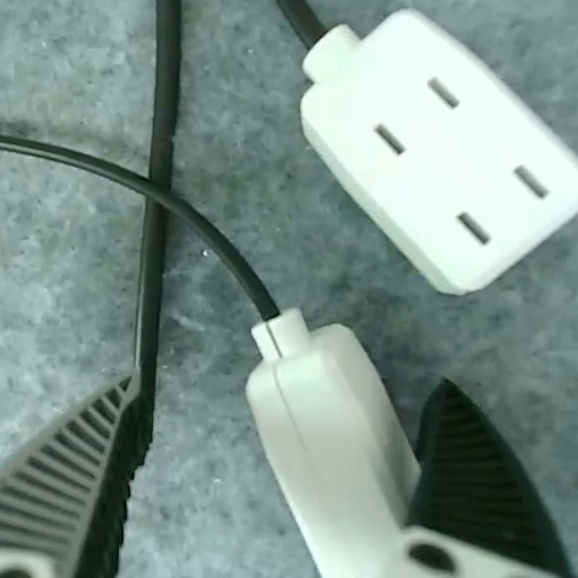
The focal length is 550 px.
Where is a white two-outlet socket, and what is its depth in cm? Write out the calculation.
Location: (443, 148)
Edges: (332, 28), (532, 250)
Apparent span = √((532 - 332)² + (250 - 28)²) = 299 px
Physical span ≈ 5.6 cm
Distance = focal length × physical span / apparent span = 550 × 5.6 / 299 = 10.3 cm
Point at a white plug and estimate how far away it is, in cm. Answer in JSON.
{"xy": [321, 441], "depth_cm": 10.1}
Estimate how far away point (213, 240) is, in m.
0.12
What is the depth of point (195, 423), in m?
0.13
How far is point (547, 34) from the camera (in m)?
0.11
